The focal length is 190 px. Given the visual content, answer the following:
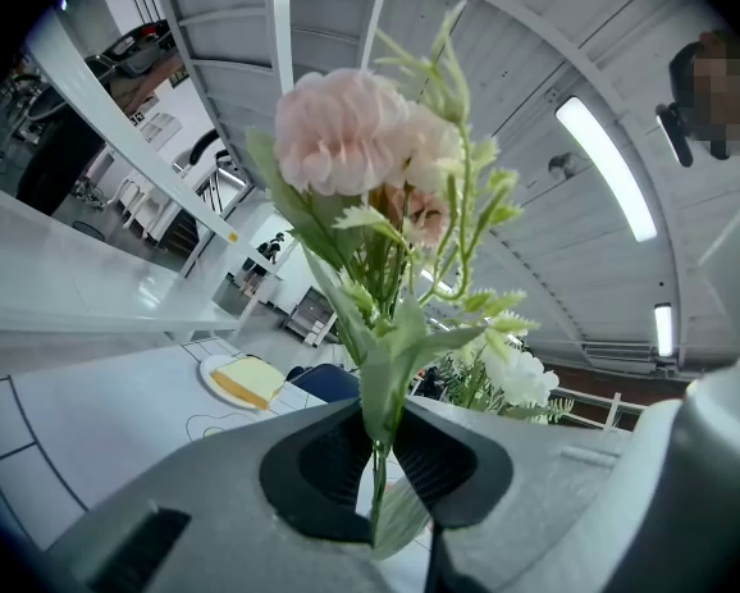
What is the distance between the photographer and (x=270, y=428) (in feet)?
0.202

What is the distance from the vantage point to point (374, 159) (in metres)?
0.077

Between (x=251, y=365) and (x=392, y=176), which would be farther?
(x=251, y=365)

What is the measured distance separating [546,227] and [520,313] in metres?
2.019

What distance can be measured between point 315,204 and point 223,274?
1705 mm

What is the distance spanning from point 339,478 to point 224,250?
1.620 m

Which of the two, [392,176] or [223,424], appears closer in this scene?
[392,176]

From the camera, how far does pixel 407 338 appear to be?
7.7cm

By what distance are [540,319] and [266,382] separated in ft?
13.390

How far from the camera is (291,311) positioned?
14.229 feet

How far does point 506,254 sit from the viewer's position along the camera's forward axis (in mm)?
2271

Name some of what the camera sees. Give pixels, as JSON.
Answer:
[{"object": "pink blooms", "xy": [342, 133]}]

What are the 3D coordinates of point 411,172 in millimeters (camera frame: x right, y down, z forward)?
(19, -60, 82)

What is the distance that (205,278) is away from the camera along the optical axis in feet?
3.897

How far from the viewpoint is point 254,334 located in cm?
331.9

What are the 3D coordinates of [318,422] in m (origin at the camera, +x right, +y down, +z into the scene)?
(-0.022, 0.051, 0.070)

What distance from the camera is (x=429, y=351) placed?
77 mm

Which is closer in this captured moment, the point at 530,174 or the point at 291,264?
the point at 530,174
